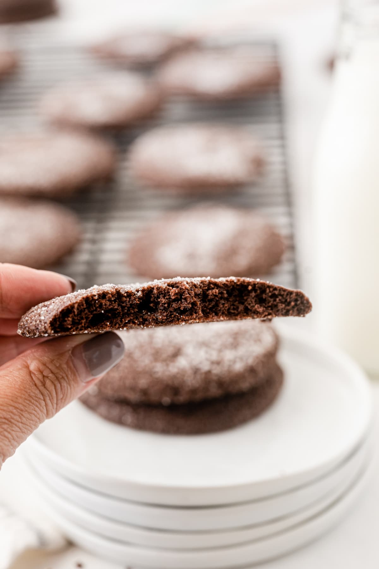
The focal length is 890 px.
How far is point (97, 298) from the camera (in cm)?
29.5
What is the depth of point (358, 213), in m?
0.47
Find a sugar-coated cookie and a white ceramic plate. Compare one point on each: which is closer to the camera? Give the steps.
Sugar-coated cookie: at (191, 411), depth ≈ 41.9 cm
White ceramic plate: at (190, 538), depth ≈ 35.8 cm
Compare the depths: 35.8 < 41.9
Answer: white ceramic plate
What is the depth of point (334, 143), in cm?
47.5
